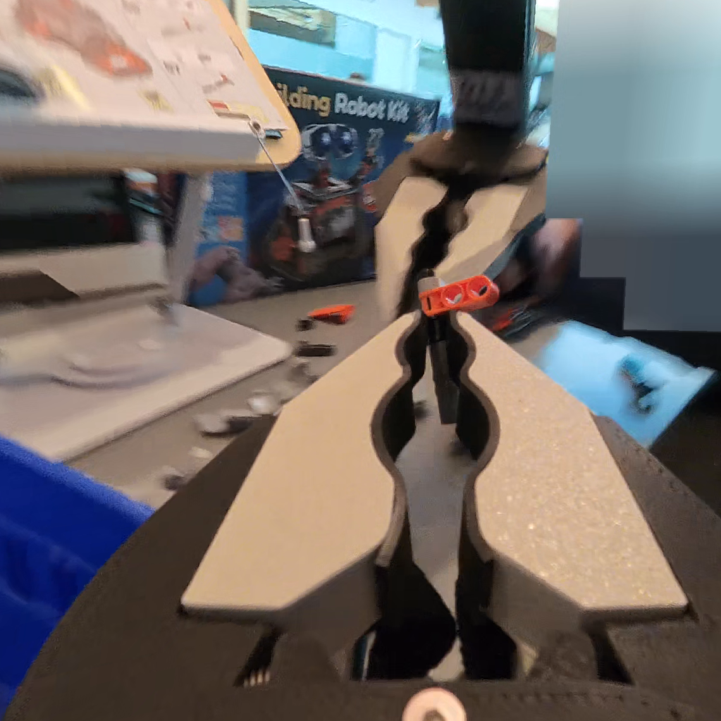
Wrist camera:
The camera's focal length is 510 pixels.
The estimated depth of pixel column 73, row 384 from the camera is 39.5 cm.
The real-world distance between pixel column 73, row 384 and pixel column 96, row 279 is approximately 25.1 cm.
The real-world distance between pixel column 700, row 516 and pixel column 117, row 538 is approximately 13.6 cm.
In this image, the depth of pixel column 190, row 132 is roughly 35.3 cm.
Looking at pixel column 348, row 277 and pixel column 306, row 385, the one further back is pixel column 348, row 277.
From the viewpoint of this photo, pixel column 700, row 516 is 6.7 cm away.
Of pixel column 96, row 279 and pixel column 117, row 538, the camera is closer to pixel column 117, row 538.
